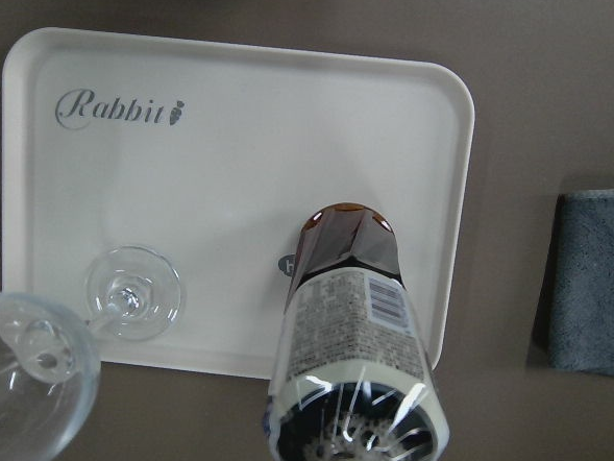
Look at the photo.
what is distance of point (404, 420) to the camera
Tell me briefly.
The estimated depth of point (404, 420) from the camera is 14.2 cm.

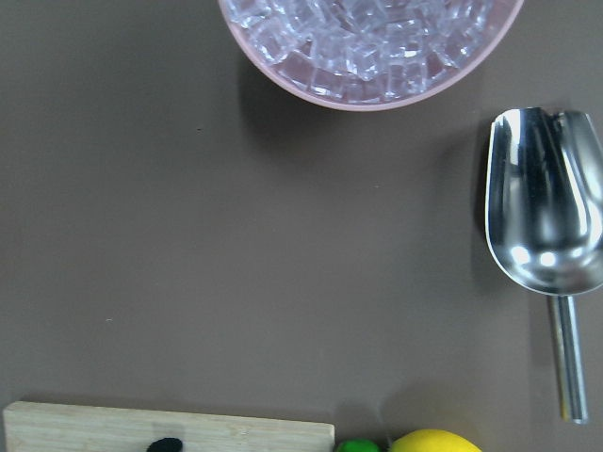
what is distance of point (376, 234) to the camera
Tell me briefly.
The estimated depth of point (376, 234) from the camera is 38.2 cm.

